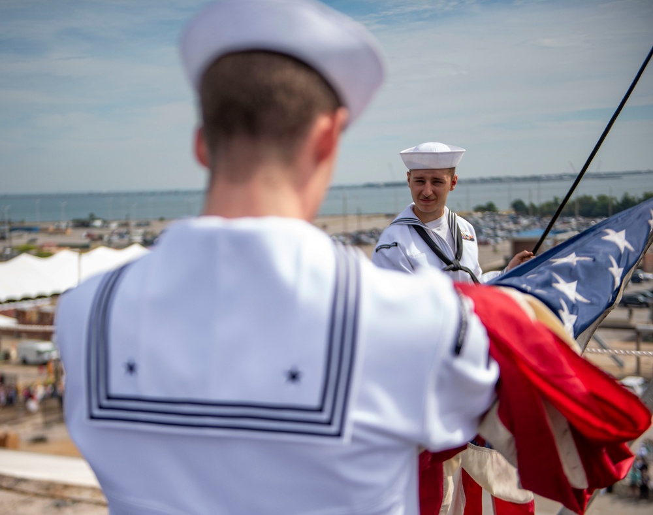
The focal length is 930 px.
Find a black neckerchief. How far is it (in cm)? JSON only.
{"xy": [434, 245], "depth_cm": 346.2}
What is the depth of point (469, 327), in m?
1.73
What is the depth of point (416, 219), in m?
3.53
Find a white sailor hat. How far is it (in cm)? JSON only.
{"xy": [431, 156], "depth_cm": 352.0}
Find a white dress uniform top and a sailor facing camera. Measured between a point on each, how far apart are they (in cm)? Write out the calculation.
White dress uniform top: at (420, 253), depth ≈ 345.8 cm
Sailor facing camera: at (433, 221), depth ≈ 356.0 cm
Offset in the image plane ≈ 13.8 cm
Depth offset = 356.0 - 345.8 = 10.2 cm
Straight-line distance = sqrt(offset in the image plane^2 + depth offset^2) = sqrt(13.8^2 + 10.2^2) = 17.2 cm
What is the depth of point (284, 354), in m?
1.70
